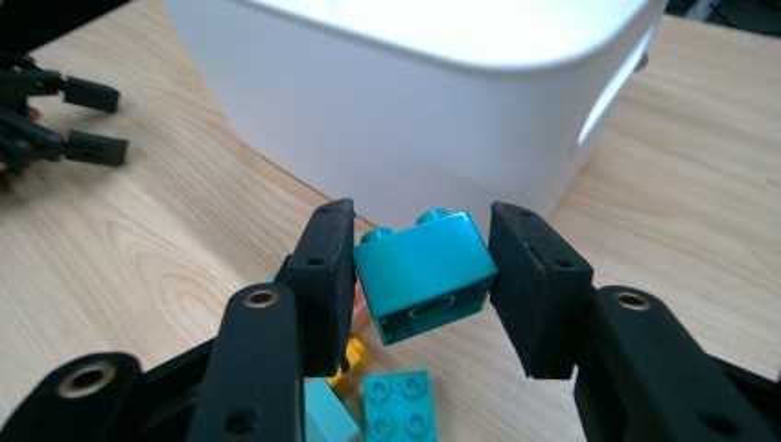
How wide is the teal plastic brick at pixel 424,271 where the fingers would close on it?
3.0 centimeters.
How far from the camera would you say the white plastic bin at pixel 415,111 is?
14.6 centimeters.
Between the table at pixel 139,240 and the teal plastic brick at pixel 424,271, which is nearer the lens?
The teal plastic brick.
